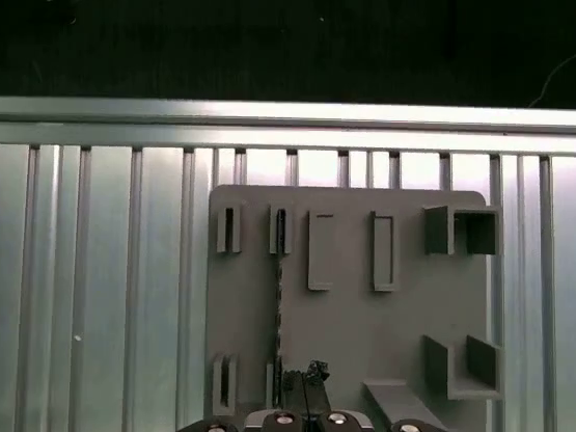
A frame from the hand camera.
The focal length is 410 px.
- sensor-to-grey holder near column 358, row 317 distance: 30.6 cm.
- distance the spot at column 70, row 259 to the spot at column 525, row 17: 137.5 cm.
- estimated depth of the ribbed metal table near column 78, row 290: 30.2 cm.
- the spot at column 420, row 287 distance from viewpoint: 31.0 cm.
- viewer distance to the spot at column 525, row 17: 119.6 cm.
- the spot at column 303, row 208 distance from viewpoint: 30.8 cm.
